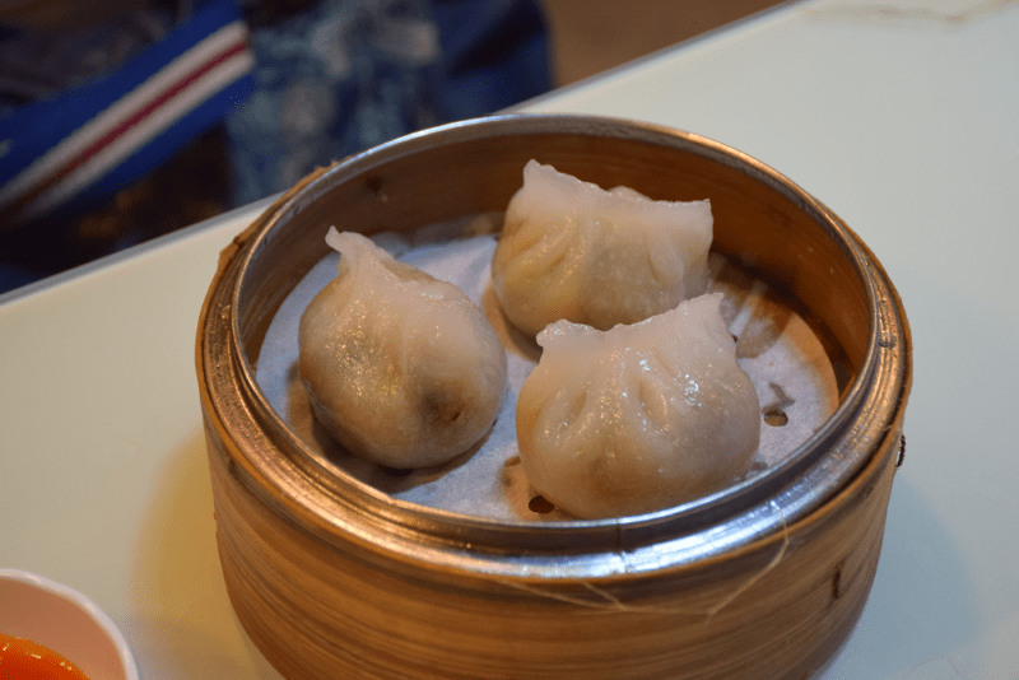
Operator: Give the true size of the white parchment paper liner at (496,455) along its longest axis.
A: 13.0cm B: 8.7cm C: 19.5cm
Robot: A
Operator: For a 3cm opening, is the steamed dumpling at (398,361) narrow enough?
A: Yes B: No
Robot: B
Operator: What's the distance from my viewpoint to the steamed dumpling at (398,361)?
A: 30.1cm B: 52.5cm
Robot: A
